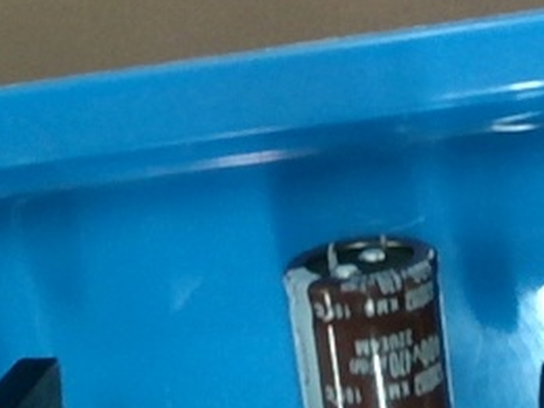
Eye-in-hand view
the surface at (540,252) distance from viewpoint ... 6.6in
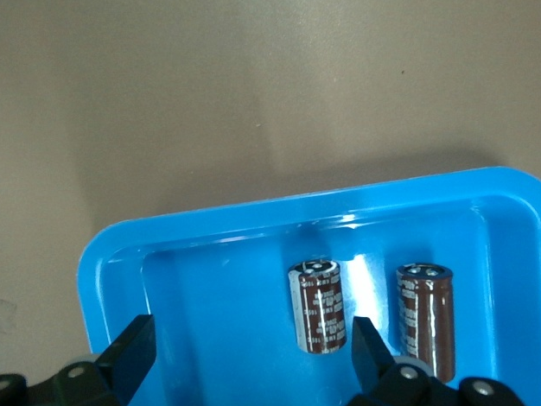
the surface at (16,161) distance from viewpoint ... 8.5in
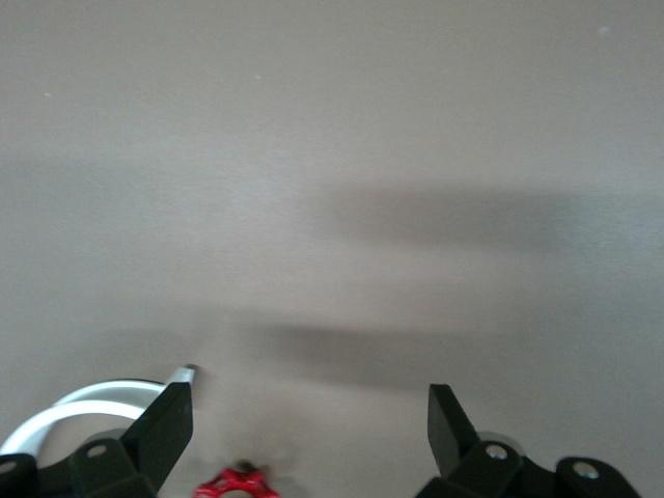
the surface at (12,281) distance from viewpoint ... 9.6in
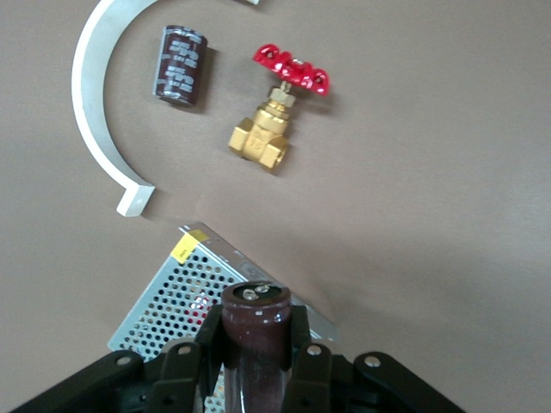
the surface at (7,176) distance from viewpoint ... 10.6in
